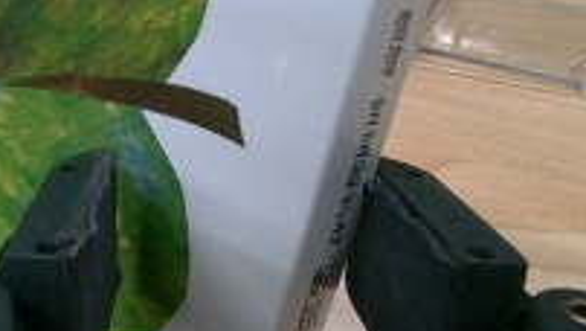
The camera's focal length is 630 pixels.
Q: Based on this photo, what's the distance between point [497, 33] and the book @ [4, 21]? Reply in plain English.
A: About 0.192 metres apart.
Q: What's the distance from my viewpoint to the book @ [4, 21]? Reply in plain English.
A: Looks like 0.099 metres.
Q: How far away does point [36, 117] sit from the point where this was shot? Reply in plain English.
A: It's 0.100 metres away.
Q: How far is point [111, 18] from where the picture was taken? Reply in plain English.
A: That's 0.088 metres.
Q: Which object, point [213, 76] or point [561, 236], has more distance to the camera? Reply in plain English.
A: That's point [561, 236].
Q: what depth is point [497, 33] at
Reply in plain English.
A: I'd estimate 0.247 metres.
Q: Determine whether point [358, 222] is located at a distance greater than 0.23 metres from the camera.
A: no
